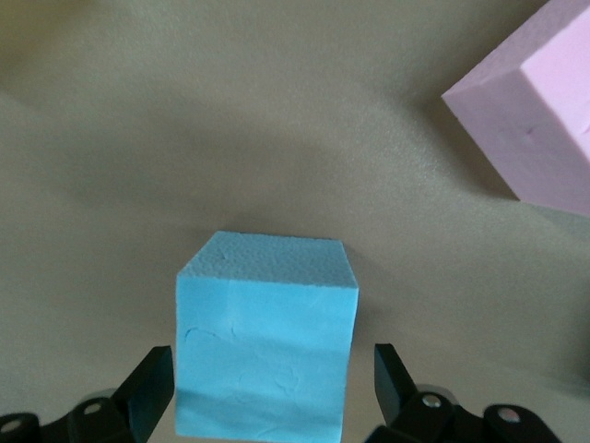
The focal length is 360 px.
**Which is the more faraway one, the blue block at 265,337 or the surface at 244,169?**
My answer is the surface at 244,169.

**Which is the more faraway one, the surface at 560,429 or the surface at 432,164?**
My answer is the surface at 560,429.

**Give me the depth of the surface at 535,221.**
16.3 centimetres or so.

